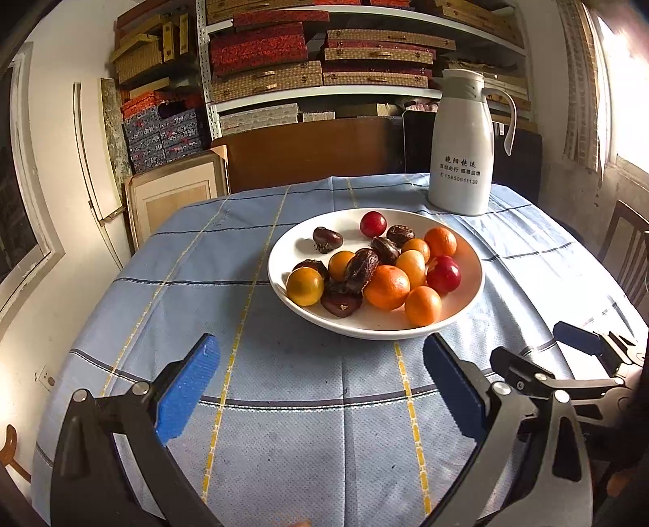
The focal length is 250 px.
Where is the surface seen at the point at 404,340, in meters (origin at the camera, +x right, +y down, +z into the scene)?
(0.080, 0.070, 0.223)

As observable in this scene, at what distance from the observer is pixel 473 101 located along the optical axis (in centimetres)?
32.1

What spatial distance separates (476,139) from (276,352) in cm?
47.7

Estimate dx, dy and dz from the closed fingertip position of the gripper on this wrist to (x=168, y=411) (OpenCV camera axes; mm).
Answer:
(-50, 13, -70)

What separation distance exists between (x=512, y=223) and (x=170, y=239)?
0.71 meters

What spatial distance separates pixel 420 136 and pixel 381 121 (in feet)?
0.67

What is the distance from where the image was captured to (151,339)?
0.793ft

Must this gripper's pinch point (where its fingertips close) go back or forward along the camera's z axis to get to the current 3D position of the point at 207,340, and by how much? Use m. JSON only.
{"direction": "back", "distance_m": 0.030}

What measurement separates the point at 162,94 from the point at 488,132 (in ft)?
5.24

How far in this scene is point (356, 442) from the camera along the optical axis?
0.493 ft

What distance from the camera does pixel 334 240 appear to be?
12.77 inches

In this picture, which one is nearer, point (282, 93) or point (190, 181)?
point (282, 93)

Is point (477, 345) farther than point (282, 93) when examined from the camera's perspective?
No

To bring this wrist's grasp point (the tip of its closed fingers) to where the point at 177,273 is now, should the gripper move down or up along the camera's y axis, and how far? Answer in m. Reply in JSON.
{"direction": "up", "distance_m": 0.025}

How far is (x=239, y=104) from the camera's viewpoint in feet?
3.17

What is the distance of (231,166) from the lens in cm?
111.1

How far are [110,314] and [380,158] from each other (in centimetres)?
121.6

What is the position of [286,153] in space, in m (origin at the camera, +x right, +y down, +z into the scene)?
(-0.165, -0.548, 1.105)

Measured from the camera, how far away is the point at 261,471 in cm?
13.3

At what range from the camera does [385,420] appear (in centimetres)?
16.2

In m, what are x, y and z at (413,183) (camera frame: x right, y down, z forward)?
(0.234, -0.210, 0.575)

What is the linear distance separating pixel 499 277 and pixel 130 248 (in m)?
1.65

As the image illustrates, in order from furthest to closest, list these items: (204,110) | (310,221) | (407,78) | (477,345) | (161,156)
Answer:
(161,156) > (204,110) > (407,78) > (310,221) > (477,345)

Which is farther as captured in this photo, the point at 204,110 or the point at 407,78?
the point at 204,110

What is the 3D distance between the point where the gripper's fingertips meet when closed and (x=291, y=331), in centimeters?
12.4

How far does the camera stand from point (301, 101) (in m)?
1.05

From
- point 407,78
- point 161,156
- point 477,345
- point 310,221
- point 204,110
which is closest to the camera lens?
point 477,345
